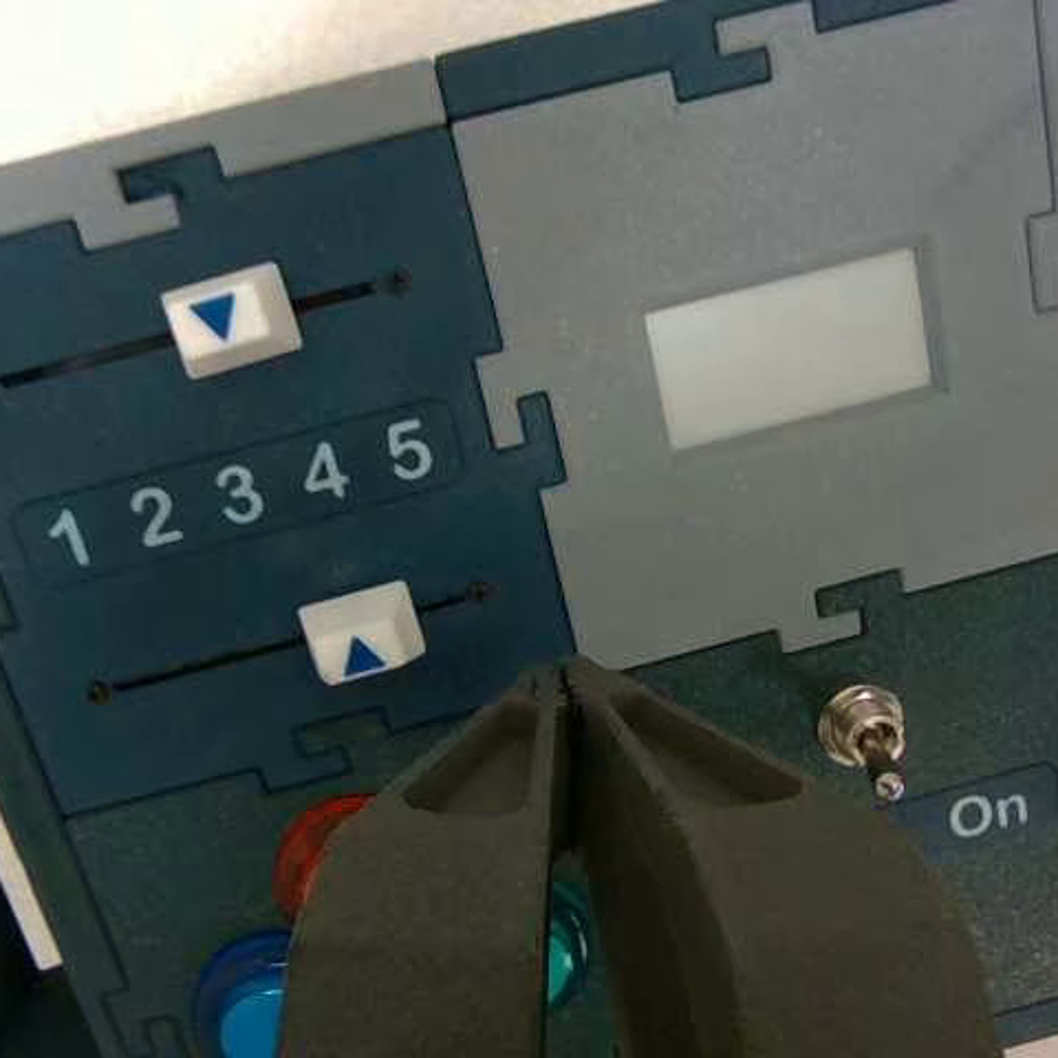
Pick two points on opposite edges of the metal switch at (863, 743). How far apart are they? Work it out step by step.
Real size ≈ 1.5 cm
Endpoints: (821, 743), (904, 743)
Size in the image = 904 - 821 = 83 px
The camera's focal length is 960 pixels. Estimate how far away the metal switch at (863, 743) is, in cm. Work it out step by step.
Distance = focal length * real size / size in the image = 960 * 1.5 / 83 = 17.3 cm
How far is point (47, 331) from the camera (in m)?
0.156
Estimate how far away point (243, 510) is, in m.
0.165
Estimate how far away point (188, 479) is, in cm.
16.3
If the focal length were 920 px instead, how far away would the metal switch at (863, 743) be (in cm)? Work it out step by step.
Distance = focal length * real size / size in the image = 920 * 1.5 / 83 = 16.6 cm
